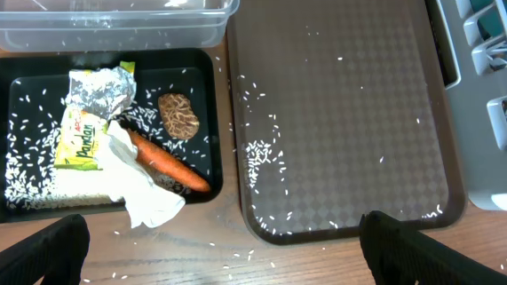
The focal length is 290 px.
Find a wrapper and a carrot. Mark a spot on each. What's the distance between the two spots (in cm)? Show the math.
Wrapper: at (94, 112), depth ≈ 34.9 cm
Carrot: at (170, 161), depth ≈ 34.2 cm
Offset in the image plane ≈ 11.0 cm
Depth offset = 34.9 - 34.2 = 0.7 cm
Distance = √(offset in the image plane² + depth offset²) = √(11.0² + 0.7²) = 11.0 cm
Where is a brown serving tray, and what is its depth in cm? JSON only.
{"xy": [338, 98], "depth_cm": 39.8}
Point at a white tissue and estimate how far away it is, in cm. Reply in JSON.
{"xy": [138, 187], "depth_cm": 29.3}
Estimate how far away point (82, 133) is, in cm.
34.1
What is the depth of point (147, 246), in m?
0.346
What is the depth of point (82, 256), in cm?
9.2
